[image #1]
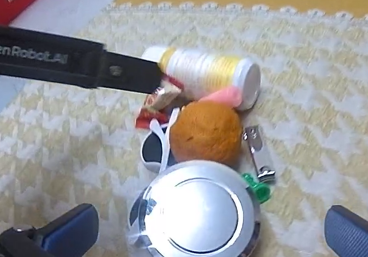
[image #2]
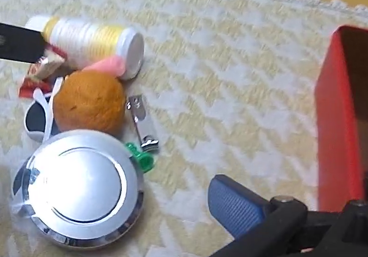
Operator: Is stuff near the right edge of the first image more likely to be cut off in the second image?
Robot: no
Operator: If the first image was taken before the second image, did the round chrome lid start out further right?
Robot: yes
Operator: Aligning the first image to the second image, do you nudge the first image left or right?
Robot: left
